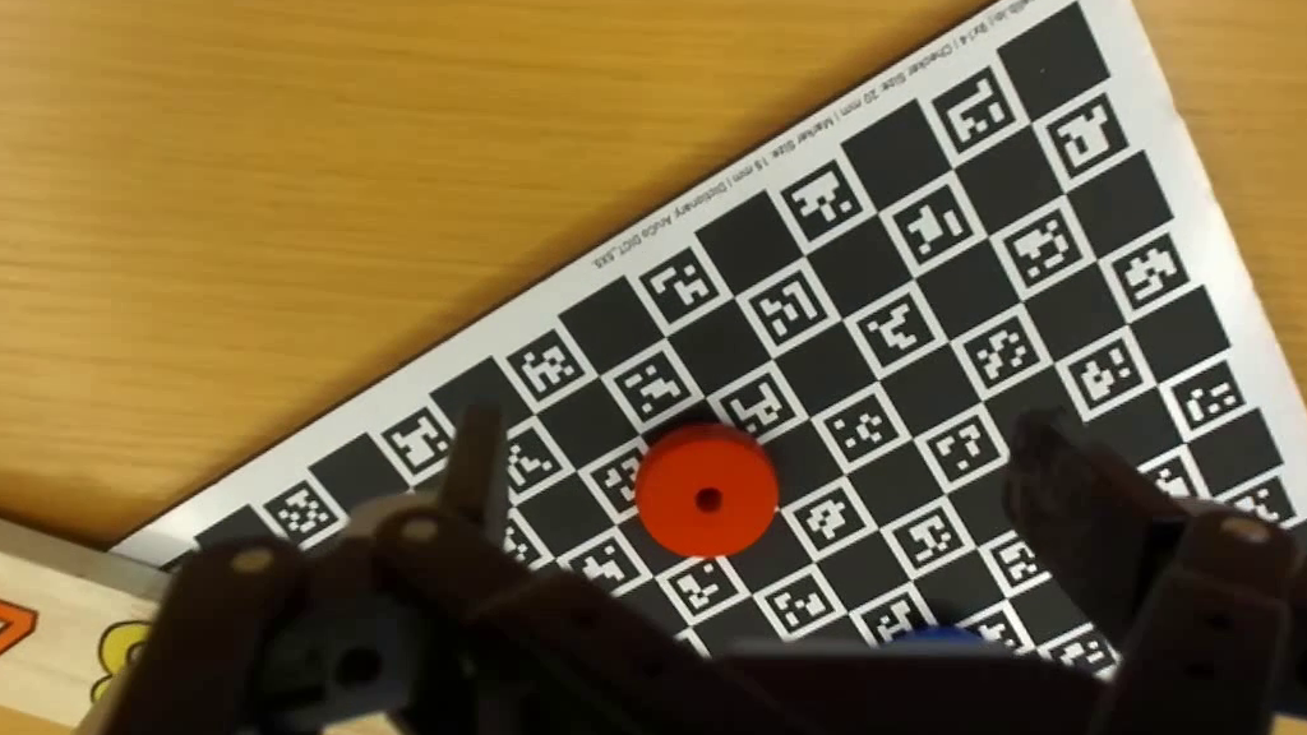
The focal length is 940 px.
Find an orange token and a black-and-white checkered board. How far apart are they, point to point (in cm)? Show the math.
Orange token: at (709, 485), depth ≈ 24.1 cm
Black-and-white checkered board: at (923, 281), depth ≈ 23.3 cm
Gap in the image plane ≈ 7.4 cm
Depth gap = 24.1 − 23.3 = 0.8 cm
Total distance = √(gap in the image plane² + depth gap²) = √(7.4² + 0.8²) = 7.4 cm
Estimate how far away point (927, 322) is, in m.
0.236
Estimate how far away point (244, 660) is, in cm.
9.1
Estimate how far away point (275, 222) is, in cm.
23.0
